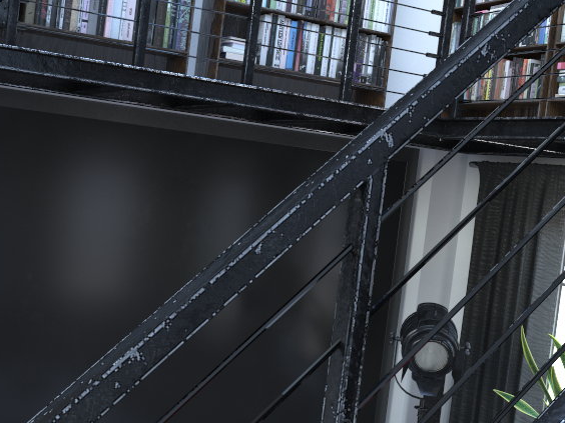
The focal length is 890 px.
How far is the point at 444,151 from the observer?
18.2 ft

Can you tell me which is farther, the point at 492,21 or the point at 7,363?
the point at 7,363

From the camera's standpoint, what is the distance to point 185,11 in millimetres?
4383

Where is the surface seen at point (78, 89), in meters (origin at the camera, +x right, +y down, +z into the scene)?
(-1.02, -0.61, 4.37)

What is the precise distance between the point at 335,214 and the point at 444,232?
0.74 meters

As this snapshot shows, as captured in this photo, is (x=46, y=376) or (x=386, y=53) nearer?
(x=46, y=376)

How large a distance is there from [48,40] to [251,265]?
3739 mm

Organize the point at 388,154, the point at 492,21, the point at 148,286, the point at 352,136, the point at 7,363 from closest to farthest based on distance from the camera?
the point at 388,154 < the point at 492,21 < the point at 7,363 < the point at 148,286 < the point at 352,136

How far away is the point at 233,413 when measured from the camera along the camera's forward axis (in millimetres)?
5153

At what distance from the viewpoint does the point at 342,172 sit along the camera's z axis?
3.01 feet

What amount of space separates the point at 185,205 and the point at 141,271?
44cm

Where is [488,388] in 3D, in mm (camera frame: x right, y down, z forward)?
(1166, 1007, 5133)

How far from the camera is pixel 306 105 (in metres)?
4.02

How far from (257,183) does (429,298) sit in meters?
1.36

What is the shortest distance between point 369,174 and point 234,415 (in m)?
4.42

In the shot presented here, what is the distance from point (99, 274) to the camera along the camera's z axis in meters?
4.70

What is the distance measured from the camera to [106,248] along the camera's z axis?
4.70 metres

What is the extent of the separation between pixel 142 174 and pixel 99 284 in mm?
635

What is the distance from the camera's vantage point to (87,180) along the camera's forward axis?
4623 mm

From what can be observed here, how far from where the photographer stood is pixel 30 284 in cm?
453

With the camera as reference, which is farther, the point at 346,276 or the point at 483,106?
the point at 483,106

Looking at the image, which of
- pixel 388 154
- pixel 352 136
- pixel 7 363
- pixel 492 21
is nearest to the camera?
pixel 388 154

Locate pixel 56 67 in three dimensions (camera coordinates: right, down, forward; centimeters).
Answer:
(-90, -57, 347)
